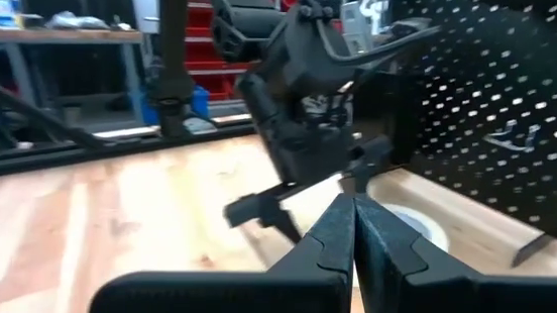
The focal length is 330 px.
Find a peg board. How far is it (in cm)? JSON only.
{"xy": [533, 66], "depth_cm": 35.5}
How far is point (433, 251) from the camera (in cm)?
6.5
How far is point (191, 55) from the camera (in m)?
3.38
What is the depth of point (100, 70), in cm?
322.5
